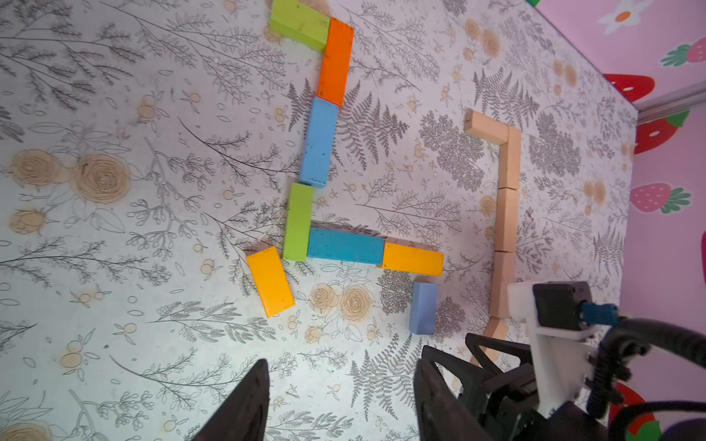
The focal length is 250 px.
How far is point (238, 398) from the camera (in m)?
0.073
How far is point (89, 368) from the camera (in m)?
0.198
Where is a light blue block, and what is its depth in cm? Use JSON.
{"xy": [425, 291], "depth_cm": 31.0}
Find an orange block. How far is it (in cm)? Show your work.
Position in the image: (339, 46)
Opposite edges: (329, 101), (343, 23)
Span in pixels = sqrt((343 - 329)**2 + (101 - 23)**2) = 79 px
Physical span ~ 8.7 cm
Depth = focal length * physical span / span in pixels = 250 * 8.7 / 79 = 27.5 cm
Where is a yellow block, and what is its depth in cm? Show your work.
Position in the image: (266, 264)
Opposite edges: (261, 251), (281, 311)
Span in pixels = sqrt((281 - 261)**2 + (311 - 251)**2) = 63 px
Physical span ~ 5.9 cm
Depth = focal length * physical span / span in pixels = 250 * 5.9 / 63 = 23.4 cm
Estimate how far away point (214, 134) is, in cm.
23.6
